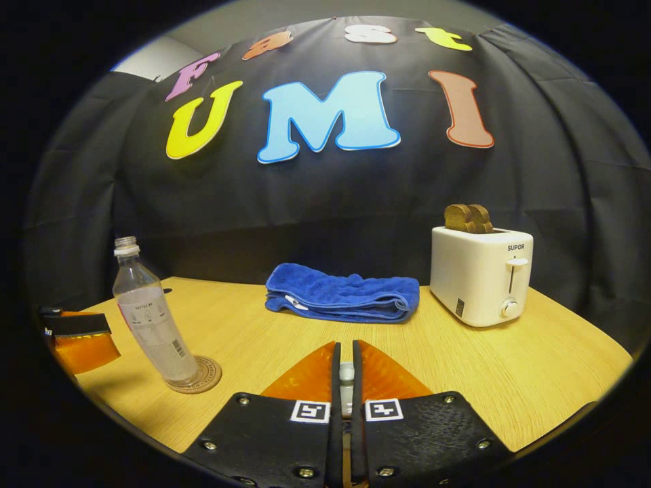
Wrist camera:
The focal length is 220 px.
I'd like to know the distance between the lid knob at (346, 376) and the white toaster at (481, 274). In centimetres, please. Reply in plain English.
Going straight from the lid knob at (346, 376) to the white toaster at (481, 274) covers 26.3 cm.
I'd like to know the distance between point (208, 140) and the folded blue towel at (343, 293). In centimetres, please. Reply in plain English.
Going straight from point (208, 140) to the folded blue towel at (343, 293) covers 61.2 cm.
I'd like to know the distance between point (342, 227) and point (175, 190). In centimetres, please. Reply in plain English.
Going straight from point (342, 227) to point (175, 190) covers 56.3 cm.
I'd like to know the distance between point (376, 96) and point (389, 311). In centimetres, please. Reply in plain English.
Going straight from point (376, 96) to point (389, 311) covers 58.3 cm.
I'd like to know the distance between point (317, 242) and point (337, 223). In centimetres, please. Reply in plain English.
Going straight from point (317, 242) to point (337, 223) covers 7.2 cm.
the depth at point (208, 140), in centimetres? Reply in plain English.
From where the picture was taken, point (208, 140) is about 50.2 cm away.
